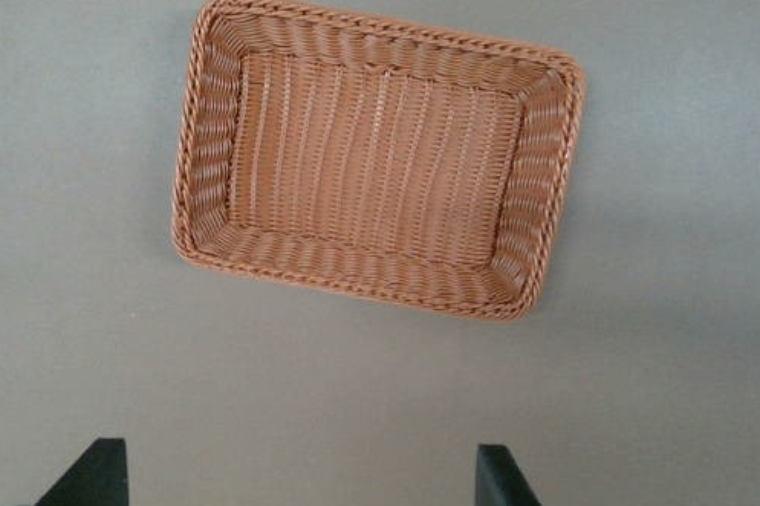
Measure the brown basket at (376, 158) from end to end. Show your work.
Real size ≈ 34.2 cm
Endpoints: (184, 122), (563, 192)
Size in pixels = sqrt((563 - 184)^2 + (192 - 122)^2) = 385 px
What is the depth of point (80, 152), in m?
0.600
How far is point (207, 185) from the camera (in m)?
0.567
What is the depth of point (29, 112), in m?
0.595
